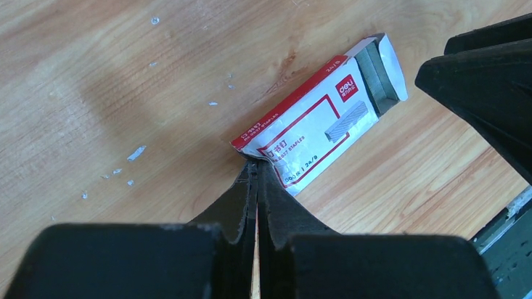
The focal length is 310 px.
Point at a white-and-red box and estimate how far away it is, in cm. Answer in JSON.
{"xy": [308, 130], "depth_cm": 14.4}
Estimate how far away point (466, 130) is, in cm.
20.7
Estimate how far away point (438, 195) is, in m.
0.214
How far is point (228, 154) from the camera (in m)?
0.147
